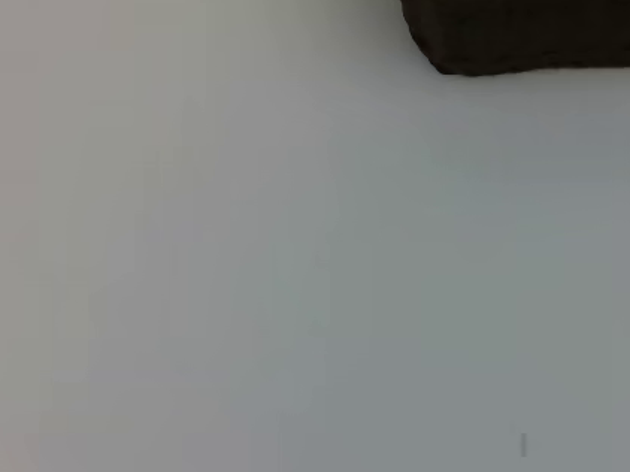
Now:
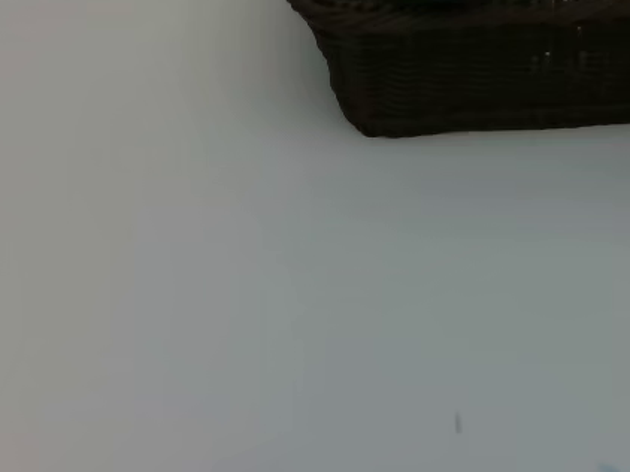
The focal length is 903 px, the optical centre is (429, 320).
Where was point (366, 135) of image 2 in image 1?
[443, 72]
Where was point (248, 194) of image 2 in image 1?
[314, 150]
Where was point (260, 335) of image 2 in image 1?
[327, 327]
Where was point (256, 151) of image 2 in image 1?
[322, 92]
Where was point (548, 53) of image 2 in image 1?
out of view
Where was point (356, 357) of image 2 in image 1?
[425, 357]
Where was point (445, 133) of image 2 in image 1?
[535, 70]
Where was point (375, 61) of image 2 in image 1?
[459, 18]
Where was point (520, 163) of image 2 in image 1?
[618, 112]
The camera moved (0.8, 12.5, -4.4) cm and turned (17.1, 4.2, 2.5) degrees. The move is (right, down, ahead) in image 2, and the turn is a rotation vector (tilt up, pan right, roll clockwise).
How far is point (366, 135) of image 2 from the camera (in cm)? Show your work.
In image 1: (443, 72)
Lens distortion: small
Without the rotation = (443, 72) rotated by (-17.1, -4.2, -2.5) degrees = (372, 348)
Parallax in y = 348 − 135 = 213 px
Pixels from centre = 348 − 320 = 28 px
Depth = (focal length × move down − pixels from centre × move ahead) / parallax = (903 × 12.5 − 28 × (-4.4)) / 213 = (11287.5 − (-123.2)) / 213 = 11410.7 / 213 = 53.6 cm
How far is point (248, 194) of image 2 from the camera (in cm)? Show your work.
In image 1: (314, 150)
Lens distortion: small
Without the rotation = (314, 150) rotated by (-17.1, -4.2, -2.5) degrees = (246, 428)
Parallax in y = 428 − 194 = 234 px
Pixels from centre = 428 − 320 = 108 px
Depth = (focal length × move down − pixels from centre × move ahead) / parallax = (903 × 12.5 − 108 × (-4.4)) / 234 = (11287.5 − (-475.2)) / 234 = 11762.7 / 234 = 50.3 cm
